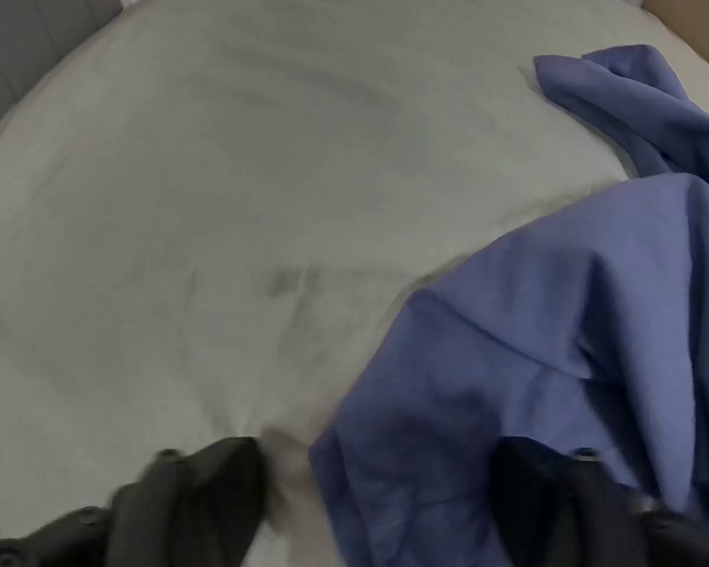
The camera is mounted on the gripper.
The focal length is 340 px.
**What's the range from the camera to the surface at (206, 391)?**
The camera is 113 millimetres from the surface at (206, 391).

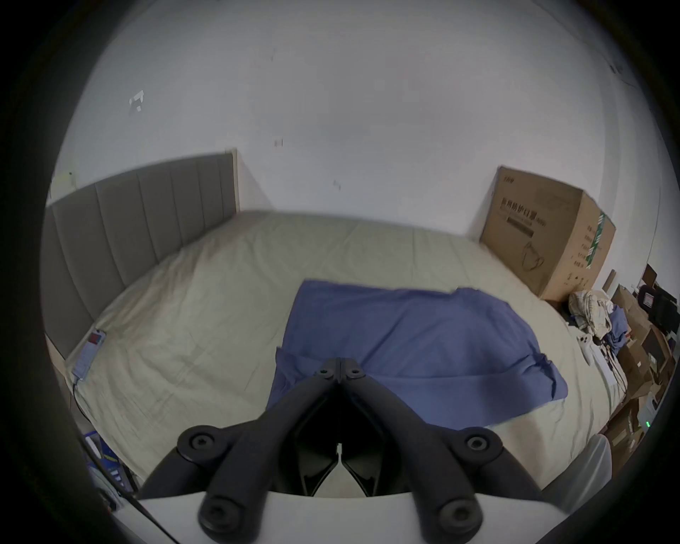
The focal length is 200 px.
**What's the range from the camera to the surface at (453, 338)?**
The camera is 396 millimetres from the surface at (453, 338).

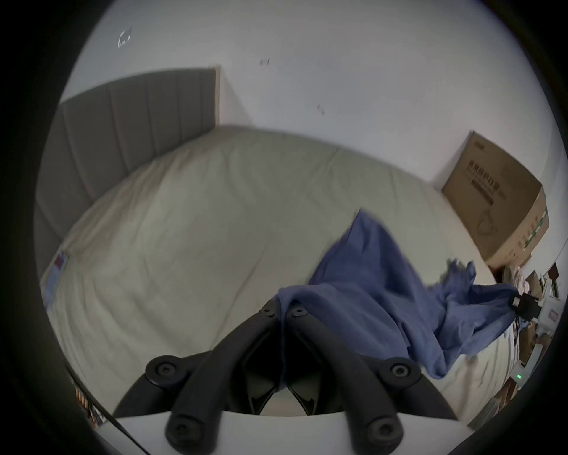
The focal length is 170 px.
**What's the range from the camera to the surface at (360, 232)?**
The camera is 345 millimetres from the surface at (360, 232).

